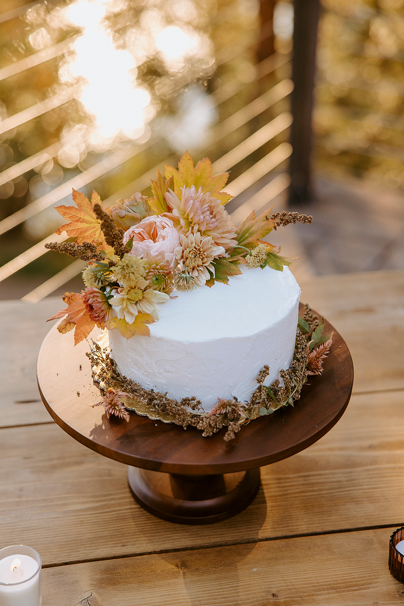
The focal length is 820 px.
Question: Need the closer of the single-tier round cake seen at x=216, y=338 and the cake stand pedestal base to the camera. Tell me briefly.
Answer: Pretty sure it's the single-tier round cake.

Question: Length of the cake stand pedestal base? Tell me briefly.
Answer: 14.2 centimeters or so.

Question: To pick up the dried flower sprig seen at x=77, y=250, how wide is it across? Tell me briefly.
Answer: Looks like 1.3 centimeters.

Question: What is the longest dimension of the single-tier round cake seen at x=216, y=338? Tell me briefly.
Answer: Estimated 19.3 centimeters.

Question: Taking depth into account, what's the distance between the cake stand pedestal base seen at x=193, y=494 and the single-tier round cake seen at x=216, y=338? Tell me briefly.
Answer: Roughly 22.3 centimeters.

